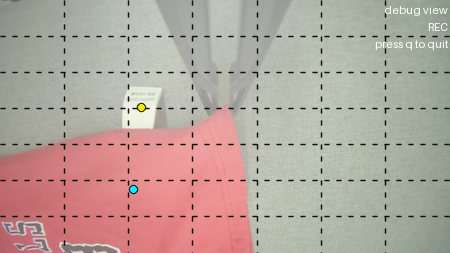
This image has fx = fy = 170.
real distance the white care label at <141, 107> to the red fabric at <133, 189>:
6.7 cm
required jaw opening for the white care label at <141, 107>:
2.3 cm
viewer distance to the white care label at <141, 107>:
11.0 cm
